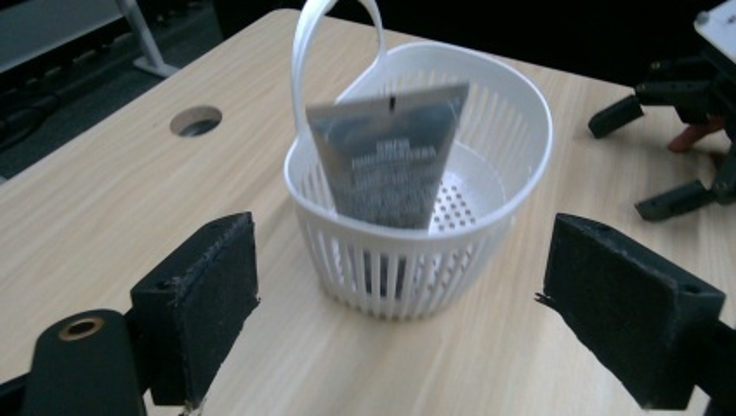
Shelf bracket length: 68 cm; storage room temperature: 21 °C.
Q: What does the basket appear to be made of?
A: White plastic
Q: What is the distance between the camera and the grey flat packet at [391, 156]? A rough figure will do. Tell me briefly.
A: Maybe 154 mm.
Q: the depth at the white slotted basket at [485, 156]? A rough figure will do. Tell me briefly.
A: Depth: 276 mm.
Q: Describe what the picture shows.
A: A robot gripper's two black jaws are on either side of a white slotted basket holding a grey tube or packet, on a light wooden table with another dark gripper at the right.
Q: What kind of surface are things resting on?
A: A light wood-grain tabletop
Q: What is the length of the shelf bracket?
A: The shelf bracket is 68 cm long.
